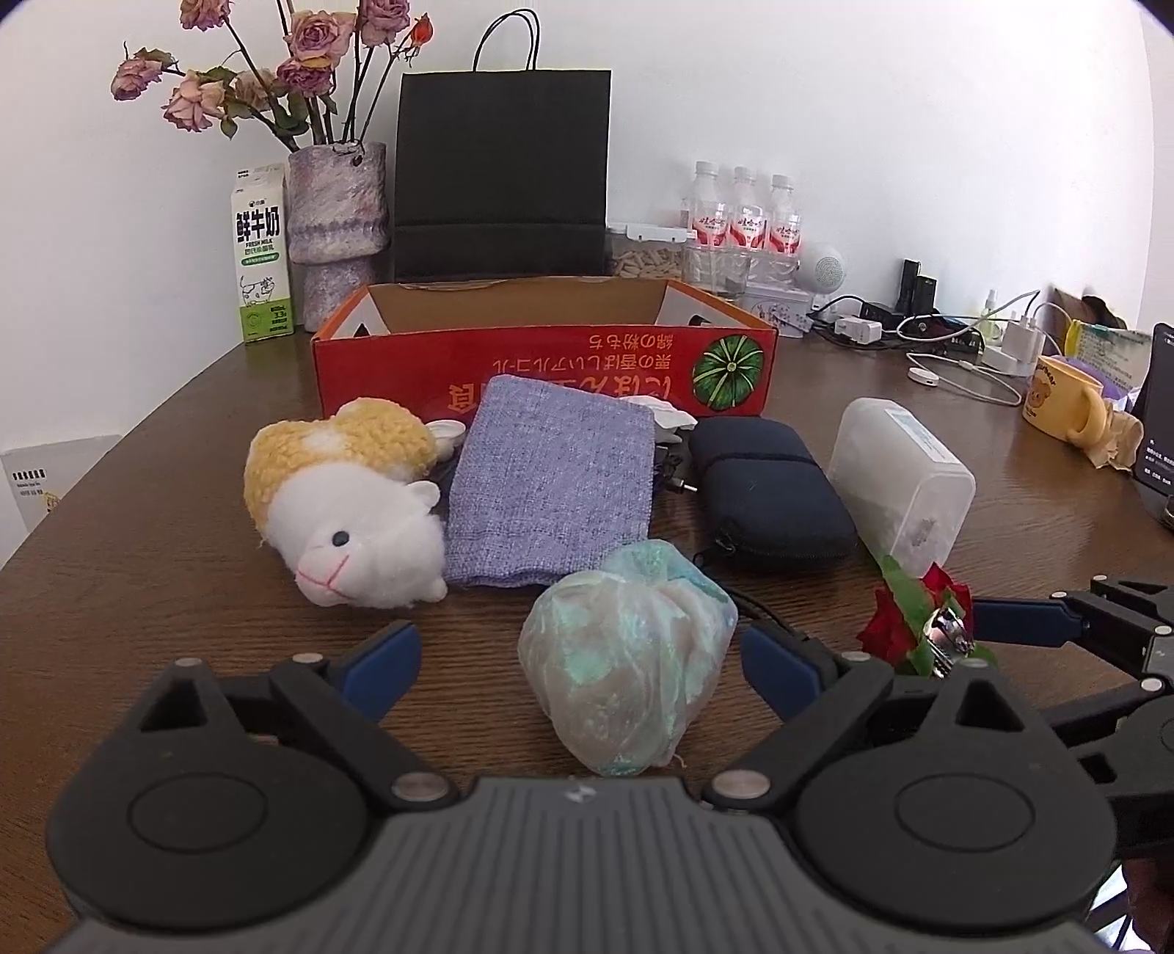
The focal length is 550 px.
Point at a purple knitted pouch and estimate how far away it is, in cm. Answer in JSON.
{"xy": [552, 481], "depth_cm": 24.9}
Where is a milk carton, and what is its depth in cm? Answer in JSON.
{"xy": [258, 197], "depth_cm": 52.4}
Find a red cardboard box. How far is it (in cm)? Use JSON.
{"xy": [425, 349], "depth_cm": 32.8}
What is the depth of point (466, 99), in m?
0.51
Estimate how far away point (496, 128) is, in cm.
53.3
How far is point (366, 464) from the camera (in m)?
0.23
